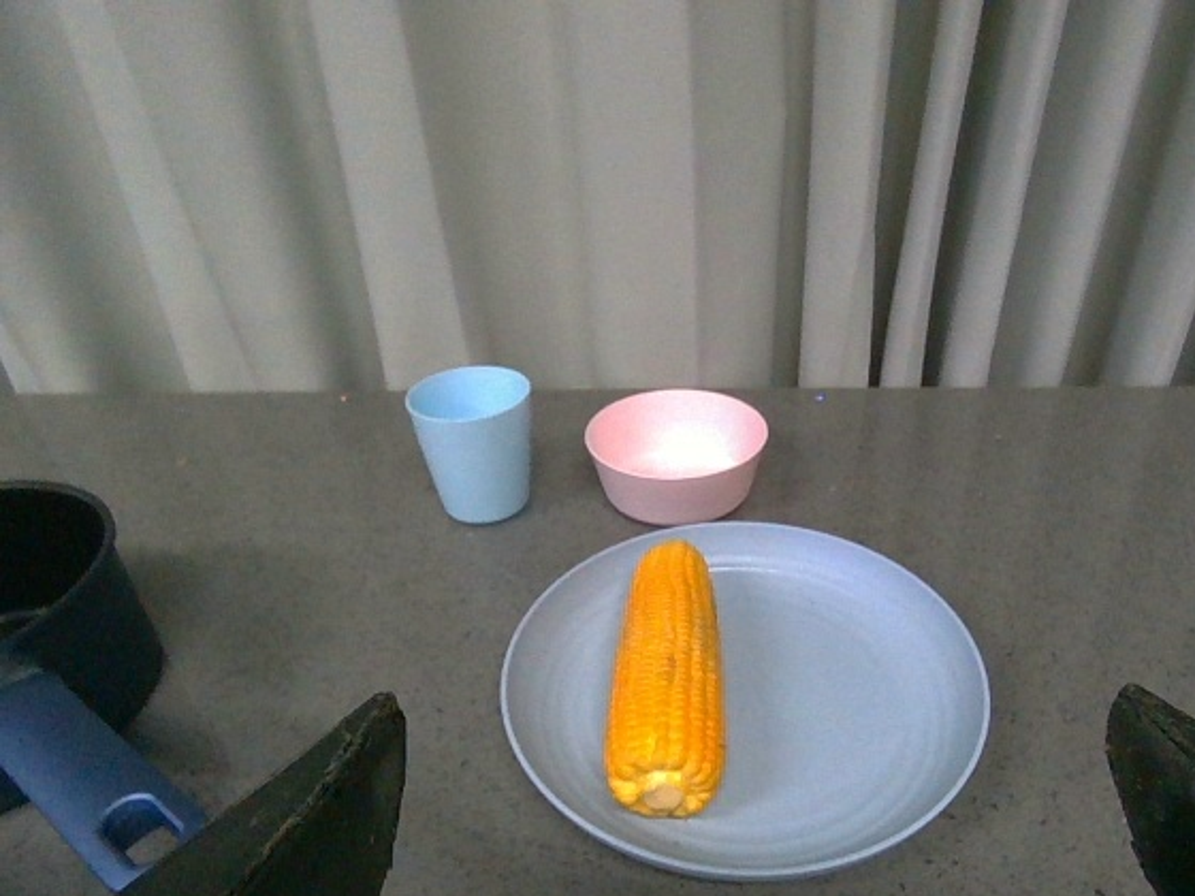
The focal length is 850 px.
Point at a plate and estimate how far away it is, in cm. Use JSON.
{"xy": [856, 673], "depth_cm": 42.2}
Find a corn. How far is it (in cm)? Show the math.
Location: (666, 715)
Edge pixels: (613, 678), (722, 678)
Span in the image = 722 − 613 = 109 px
True span ≈ 4.7 cm
Depth = focal length × true span / span in the image = 850 × 4.7 / 109 = 36.7 cm
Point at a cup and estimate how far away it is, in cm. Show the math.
Location: (476, 470)
Edge pixels: (468, 368), (468, 521)
Span in the image = 521 − 368 = 153 px
True span ≈ 9.9 cm
Depth = focal length × true span / span in the image = 850 × 9.9 / 153 = 55.0 cm
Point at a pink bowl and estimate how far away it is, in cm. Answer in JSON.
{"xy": [675, 453], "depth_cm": 59.8}
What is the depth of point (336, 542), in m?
0.532
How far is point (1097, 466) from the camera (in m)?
0.596
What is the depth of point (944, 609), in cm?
42.2
